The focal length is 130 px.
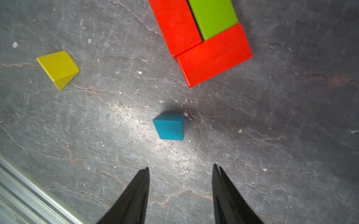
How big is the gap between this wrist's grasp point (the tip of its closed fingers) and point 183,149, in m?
0.06

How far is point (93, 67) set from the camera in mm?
156

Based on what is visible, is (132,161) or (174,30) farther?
(132,161)

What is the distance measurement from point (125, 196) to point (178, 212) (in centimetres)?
13.8

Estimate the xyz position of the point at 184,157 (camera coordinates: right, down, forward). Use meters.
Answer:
(0.010, 0.058, 0.158)

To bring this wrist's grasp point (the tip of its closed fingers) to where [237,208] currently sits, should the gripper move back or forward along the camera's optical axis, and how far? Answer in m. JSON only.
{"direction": "back", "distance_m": 0.035}

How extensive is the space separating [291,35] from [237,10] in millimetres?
60

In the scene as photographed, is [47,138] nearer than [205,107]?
No

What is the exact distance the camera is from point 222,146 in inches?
5.94

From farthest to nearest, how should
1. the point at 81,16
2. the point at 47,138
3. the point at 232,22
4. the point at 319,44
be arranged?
the point at 47,138 → the point at 81,16 → the point at 319,44 → the point at 232,22

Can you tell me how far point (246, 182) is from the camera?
154mm

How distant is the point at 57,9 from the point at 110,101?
4.71 inches

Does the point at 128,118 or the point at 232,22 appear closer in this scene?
the point at 232,22

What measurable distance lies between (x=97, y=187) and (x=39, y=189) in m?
0.10

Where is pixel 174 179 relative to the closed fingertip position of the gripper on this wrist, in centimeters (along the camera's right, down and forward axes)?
(-0.4, 3.6, 6.9)

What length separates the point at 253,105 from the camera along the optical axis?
0.14m

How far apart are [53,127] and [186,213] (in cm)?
21.5

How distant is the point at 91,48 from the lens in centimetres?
15.3

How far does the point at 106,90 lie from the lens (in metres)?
0.16

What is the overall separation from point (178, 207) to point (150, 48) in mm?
194

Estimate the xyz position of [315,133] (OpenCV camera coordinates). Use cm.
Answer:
(15.2, 2.6, 13.7)

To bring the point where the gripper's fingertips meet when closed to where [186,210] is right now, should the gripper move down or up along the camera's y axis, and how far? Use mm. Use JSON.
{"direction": "down", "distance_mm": 77}

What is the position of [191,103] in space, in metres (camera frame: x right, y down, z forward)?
(0.017, -0.005, 0.148)

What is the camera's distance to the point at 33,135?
0.18 m

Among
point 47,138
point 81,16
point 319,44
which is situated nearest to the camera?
point 319,44

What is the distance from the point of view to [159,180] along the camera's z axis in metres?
0.17

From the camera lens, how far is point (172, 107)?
0.496 feet
